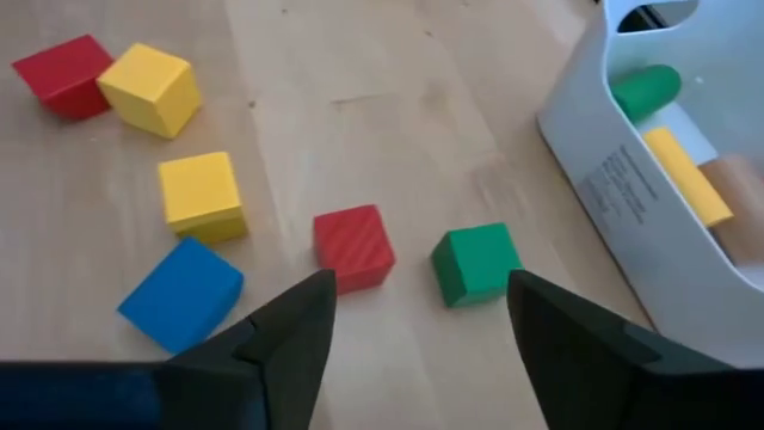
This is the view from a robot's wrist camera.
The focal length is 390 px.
### Reading the image from its left edge, does the small red cube at pixel [353, 249] come later than the yellow bar?
1) yes
2) no
2

### If the blue block at pixel [180, 294] were turned to face toward the small red cube at pixel [353, 249], which way would it face in the image, right or left?
1) left
2) right
2

### Suppose a radar at the camera lens pinged once. Would the echo off the green cylinder at pixel [646, 88] arrive before the echo off the blue block at pixel [180, 294]?
1) yes
2) no
2

### Is the list [the blue block at pixel [180, 294], the yellow bar] already sorted by image x from largest to smallest, with x growing rightward?
1) no
2) yes
1

### With the photo rotated by two full turns, is the green cylinder at pixel [646, 88] to the right or left of the small green cube at pixel [474, 263]?
1) left
2) right
2

### If a level laser beam moves downward across the image from its top, which of the yellow bar or the blue block at pixel [180, 294] does it cross first?
1) the yellow bar
2) the blue block
1

